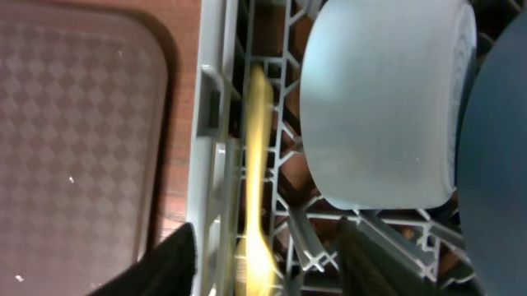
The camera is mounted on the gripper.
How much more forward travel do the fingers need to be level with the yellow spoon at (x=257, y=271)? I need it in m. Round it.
About 0.07 m.

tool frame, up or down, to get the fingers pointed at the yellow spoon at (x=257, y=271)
Down.

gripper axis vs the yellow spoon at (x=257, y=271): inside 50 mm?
No.

